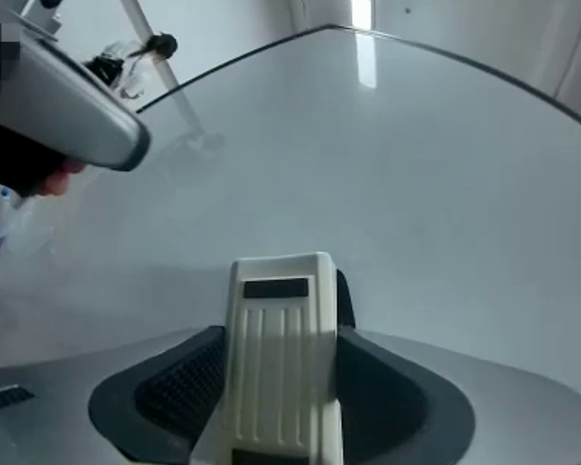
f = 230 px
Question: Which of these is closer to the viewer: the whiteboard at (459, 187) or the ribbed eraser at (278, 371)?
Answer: the ribbed eraser

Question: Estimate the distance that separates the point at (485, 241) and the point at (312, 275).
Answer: 4.7 inches

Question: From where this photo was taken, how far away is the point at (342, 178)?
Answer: 7.0 inches

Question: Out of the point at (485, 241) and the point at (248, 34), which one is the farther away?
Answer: the point at (248, 34)

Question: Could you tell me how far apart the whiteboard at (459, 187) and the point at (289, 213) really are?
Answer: 5.1 inches

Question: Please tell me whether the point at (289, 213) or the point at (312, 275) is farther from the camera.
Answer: the point at (289, 213)

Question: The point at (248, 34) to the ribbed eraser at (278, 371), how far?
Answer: 127.6 inches

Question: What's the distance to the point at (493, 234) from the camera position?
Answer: 5.1 inches

